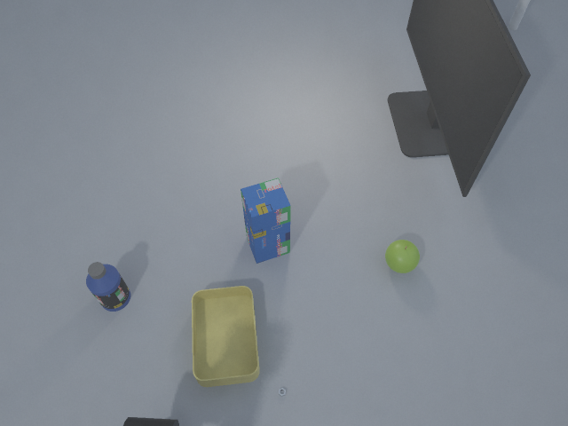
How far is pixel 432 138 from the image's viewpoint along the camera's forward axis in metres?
1.295

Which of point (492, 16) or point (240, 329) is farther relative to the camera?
point (240, 329)

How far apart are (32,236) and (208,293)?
44.1 centimetres

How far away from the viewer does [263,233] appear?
40.23 inches

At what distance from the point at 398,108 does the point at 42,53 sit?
1027 millimetres

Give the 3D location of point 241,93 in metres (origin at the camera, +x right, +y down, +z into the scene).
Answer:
(-0.115, -0.325, 1.396)

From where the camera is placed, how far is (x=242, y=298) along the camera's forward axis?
1071mm

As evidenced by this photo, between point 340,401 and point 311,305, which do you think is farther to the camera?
point 311,305

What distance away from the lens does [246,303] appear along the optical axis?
106.6 centimetres

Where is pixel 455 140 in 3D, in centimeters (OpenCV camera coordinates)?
(38.1, -16.1, 113.8)

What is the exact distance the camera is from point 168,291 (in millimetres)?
1084

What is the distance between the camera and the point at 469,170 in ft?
3.527

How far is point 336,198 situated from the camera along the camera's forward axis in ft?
3.971

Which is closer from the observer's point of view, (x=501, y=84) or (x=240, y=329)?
(x=501, y=84)

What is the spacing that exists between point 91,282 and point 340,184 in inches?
23.55

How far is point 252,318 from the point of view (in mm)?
1048

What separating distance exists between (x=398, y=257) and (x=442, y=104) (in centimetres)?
39.8
